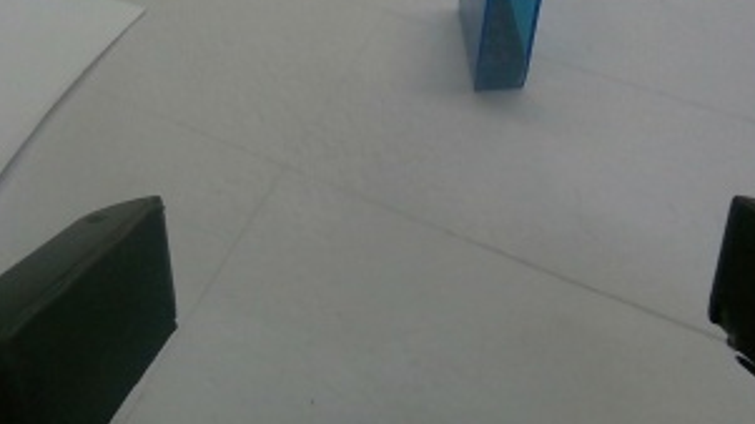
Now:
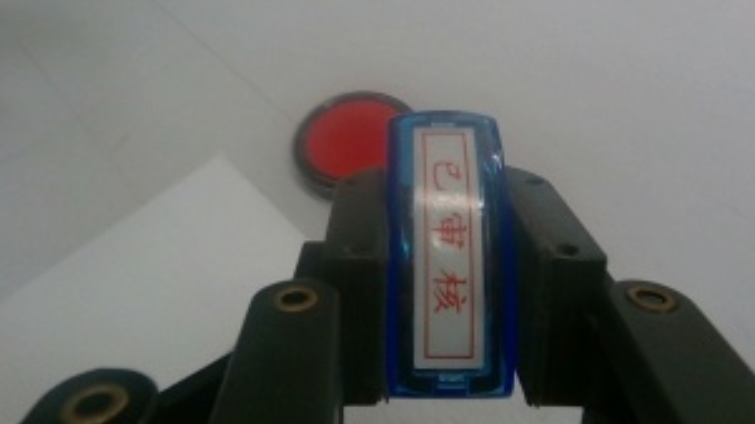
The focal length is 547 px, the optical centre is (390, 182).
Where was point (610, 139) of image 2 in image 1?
out of view
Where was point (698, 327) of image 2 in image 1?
on the gripper
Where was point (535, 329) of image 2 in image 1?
on the gripper
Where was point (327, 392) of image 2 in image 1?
on the gripper
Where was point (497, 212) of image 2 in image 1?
on the gripper
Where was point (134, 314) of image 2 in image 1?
out of view
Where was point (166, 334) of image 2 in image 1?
out of view
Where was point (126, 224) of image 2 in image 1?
out of view
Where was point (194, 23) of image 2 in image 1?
out of view
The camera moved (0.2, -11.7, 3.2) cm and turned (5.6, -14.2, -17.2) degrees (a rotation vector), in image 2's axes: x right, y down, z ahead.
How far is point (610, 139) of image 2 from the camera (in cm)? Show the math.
In image 1: out of view, so can't triangulate
Depth by eye ≈ 28.6 cm
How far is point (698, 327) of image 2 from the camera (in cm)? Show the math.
In image 1: it moves with the camera, so can't triangulate
Depth by eye ≈ 6.5 cm
